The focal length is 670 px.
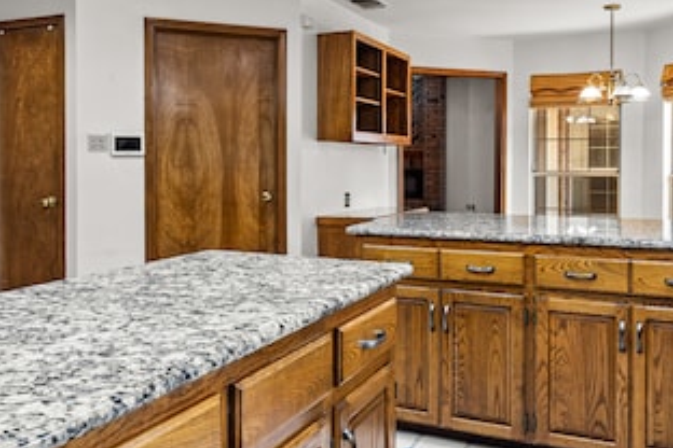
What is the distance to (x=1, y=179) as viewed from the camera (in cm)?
435

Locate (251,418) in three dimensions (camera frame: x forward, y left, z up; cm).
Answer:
(115, 14, -32)

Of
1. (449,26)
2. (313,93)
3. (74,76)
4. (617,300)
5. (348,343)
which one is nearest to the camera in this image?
(348,343)

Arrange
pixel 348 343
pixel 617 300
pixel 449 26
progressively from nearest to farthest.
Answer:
pixel 348 343, pixel 617 300, pixel 449 26

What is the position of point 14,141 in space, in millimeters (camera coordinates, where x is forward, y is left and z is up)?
(4287, 1991, 529)

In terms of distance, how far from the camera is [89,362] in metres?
0.98

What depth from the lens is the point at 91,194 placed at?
159 inches

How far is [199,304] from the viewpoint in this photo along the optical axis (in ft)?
4.44

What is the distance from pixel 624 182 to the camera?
20.4 feet

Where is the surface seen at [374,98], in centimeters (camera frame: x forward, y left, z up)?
(526, -31, 101)

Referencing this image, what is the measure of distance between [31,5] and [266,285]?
3.42 meters

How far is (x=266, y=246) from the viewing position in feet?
14.8

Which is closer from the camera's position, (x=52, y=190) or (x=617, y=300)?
(x=617, y=300)

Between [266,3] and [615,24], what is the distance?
3.23 meters

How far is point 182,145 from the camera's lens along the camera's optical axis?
168 inches

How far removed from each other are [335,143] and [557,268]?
111 inches

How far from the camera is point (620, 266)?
247 centimetres

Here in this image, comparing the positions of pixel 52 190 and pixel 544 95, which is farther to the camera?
pixel 544 95

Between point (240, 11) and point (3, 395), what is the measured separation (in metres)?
3.81

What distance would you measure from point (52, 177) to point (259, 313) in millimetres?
3271

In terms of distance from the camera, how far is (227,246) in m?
4.41

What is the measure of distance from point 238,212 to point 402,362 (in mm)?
1867

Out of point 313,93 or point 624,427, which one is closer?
point 624,427
